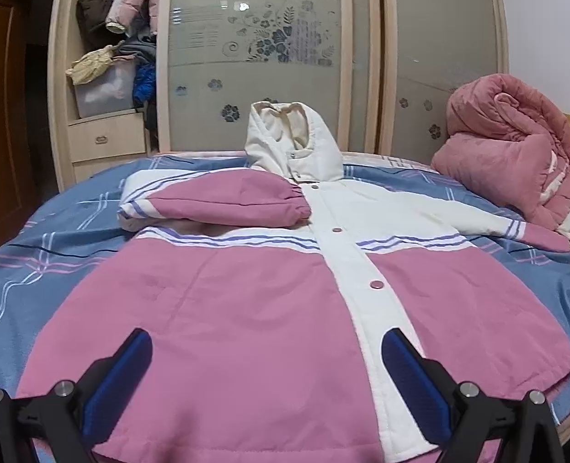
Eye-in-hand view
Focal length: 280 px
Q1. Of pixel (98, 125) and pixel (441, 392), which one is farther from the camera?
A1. pixel (98, 125)

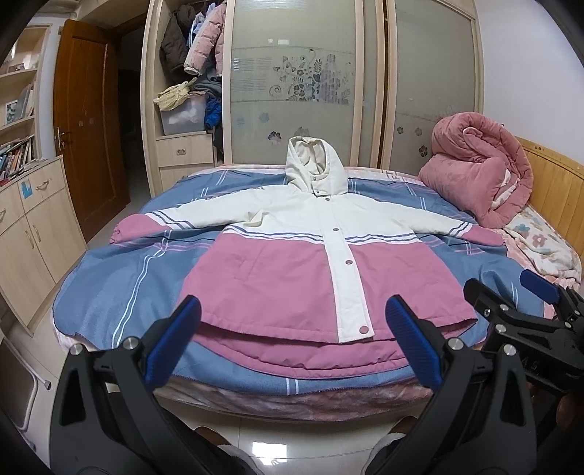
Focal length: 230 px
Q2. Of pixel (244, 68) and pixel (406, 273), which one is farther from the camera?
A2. pixel (244, 68)

